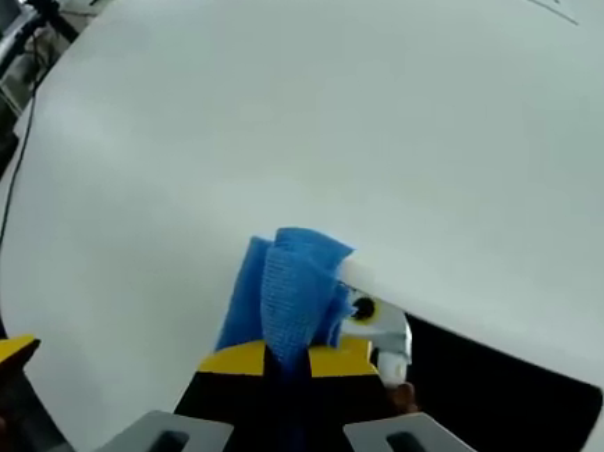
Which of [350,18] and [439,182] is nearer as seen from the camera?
[439,182]

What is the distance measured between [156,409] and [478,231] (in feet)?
0.70

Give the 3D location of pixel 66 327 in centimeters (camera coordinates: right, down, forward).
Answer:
(-18.9, 8.7, 17.1)

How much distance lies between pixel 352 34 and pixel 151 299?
9.49 inches

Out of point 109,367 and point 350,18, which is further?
point 350,18

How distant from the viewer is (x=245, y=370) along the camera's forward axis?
0.274 ft

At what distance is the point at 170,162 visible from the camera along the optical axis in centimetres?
19.0

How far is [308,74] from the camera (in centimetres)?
18.8

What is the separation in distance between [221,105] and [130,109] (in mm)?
105

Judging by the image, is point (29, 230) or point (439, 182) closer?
point (439, 182)

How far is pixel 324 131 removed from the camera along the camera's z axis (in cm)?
17.1

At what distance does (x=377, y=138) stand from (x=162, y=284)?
0.516 ft

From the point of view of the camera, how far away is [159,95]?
0.712ft

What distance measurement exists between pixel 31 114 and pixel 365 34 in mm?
499

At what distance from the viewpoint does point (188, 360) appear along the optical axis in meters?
0.15

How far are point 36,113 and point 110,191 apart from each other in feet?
1.05

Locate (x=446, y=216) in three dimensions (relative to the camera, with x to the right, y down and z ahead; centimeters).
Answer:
(7.7, -0.4, 14.3)

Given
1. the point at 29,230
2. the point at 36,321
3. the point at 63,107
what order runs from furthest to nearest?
the point at 63,107 > the point at 29,230 > the point at 36,321

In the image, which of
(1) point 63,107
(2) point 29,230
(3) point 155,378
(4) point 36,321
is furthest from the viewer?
(1) point 63,107

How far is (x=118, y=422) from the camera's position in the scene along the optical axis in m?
0.14

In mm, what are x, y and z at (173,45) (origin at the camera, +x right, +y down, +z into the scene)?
(-129, -187, 240)

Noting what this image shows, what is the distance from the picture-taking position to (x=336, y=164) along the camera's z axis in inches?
6.44

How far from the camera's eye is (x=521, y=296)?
122 mm
